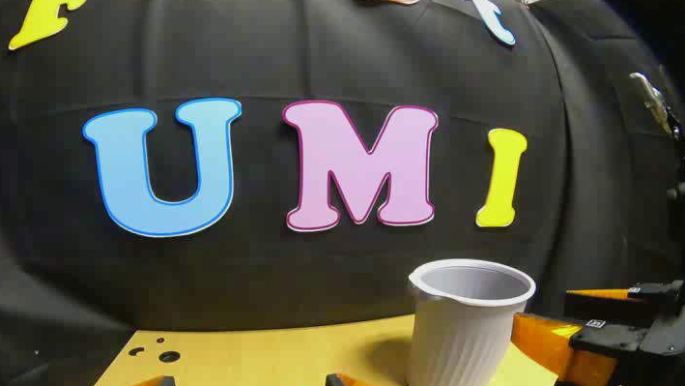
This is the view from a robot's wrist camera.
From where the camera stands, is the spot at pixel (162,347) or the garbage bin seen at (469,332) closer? The garbage bin seen at (469,332)
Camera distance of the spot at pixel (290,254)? 65.0 cm
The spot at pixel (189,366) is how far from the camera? 50.2 cm
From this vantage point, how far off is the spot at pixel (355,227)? 68.7 cm
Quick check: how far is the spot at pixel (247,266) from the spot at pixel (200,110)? 38.6 cm
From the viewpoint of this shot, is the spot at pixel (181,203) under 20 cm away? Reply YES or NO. NO
